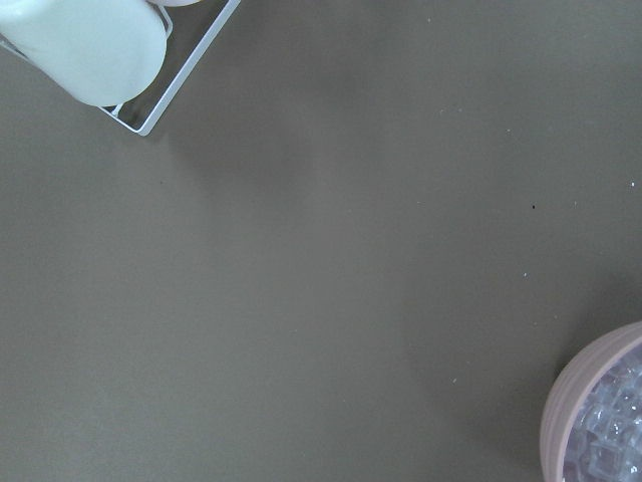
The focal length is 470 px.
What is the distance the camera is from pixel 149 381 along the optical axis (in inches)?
14.83

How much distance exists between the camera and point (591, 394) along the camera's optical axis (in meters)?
0.320

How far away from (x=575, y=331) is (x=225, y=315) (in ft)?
0.920

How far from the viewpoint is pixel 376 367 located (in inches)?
14.74

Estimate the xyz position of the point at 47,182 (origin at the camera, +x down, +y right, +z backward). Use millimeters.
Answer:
(-49, -220, -375)

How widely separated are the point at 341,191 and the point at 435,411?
192 mm

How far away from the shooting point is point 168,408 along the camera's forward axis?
1.237ft

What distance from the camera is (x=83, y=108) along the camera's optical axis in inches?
14.71

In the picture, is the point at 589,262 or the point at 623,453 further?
the point at 589,262

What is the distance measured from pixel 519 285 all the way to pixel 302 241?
0.578 ft

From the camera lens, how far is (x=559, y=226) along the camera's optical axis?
0.371 metres

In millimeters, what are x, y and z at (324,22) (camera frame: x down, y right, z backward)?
(-175, 2, -370)

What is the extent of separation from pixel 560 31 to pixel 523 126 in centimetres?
8.0

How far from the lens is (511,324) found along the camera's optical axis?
37.3 centimetres

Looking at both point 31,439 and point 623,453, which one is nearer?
point 623,453

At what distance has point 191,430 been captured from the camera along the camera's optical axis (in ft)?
1.237

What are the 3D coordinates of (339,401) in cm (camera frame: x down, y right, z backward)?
(12.6, 1.4, -37.5)

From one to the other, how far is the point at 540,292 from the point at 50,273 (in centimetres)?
39.3

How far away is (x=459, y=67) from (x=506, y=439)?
299 mm

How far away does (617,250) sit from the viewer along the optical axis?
1.215ft

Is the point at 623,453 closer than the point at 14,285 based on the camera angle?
Yes
